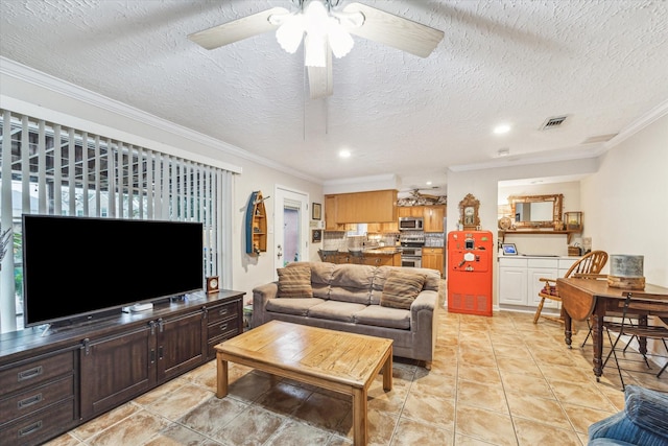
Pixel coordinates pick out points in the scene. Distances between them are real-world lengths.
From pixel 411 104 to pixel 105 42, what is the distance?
88.7 inches

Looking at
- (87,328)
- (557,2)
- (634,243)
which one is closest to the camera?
(557,2)

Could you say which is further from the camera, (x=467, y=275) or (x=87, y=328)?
(x=467, y=275)

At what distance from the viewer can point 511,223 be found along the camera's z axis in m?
4.89

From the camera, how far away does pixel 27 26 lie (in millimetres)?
1508

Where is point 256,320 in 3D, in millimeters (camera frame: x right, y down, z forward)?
(-971, 1212, 3338)

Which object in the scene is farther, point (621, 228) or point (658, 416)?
point (621, 228)

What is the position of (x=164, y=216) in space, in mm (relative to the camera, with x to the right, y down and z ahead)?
(-1758, -65, 2771)

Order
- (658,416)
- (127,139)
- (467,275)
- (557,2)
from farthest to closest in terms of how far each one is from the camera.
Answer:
(467,275) → (127,139) → (557,2) → (658,416)

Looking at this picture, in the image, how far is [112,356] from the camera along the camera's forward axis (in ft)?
6.40

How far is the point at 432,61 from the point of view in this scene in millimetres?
1805

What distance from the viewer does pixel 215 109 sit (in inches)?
99.7

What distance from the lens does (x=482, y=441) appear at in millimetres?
1677

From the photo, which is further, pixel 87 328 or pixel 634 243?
pixel 634 243

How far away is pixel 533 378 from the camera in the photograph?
2385 mm

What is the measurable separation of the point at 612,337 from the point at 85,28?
566 cm

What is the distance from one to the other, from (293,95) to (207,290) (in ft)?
7.39

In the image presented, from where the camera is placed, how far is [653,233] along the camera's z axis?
260cm

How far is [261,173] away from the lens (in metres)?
4.19

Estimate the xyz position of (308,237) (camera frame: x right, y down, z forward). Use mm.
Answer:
(-521, 297, 5441)

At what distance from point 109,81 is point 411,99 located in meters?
2.44

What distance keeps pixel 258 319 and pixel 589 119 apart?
13.9 ft

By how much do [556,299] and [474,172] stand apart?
2.23m
